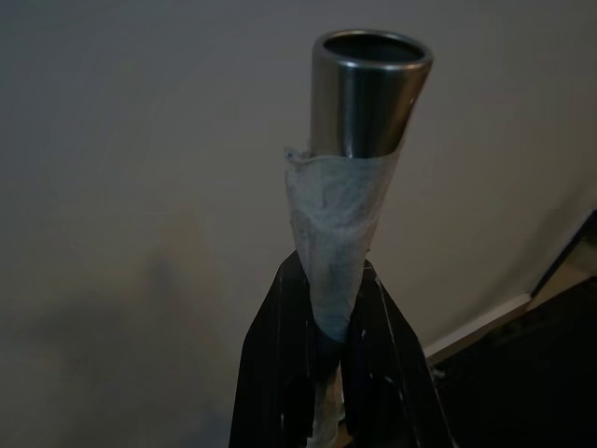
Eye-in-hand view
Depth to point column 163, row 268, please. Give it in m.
0.271
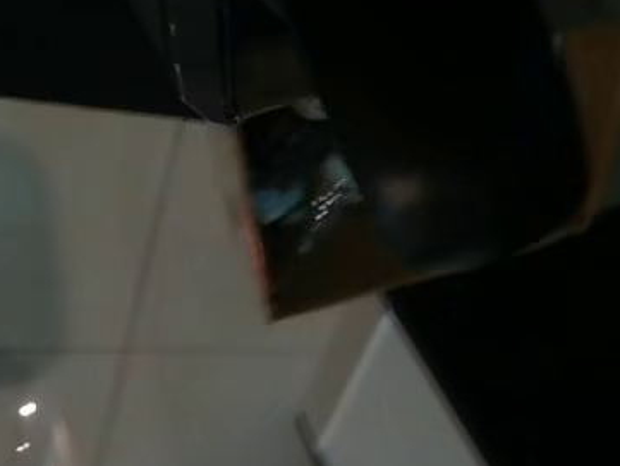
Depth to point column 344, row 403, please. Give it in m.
1.099
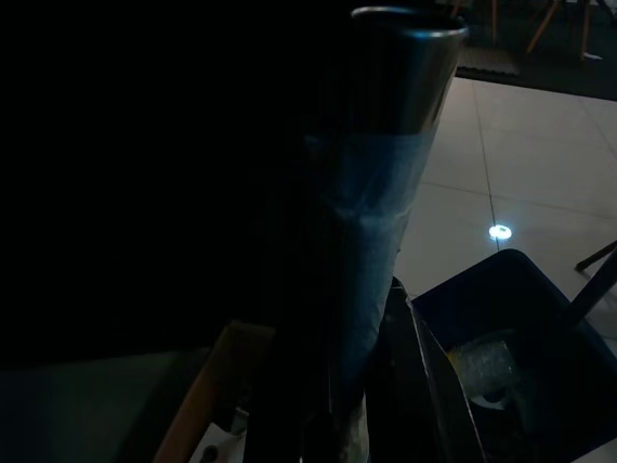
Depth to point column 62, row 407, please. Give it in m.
0.815
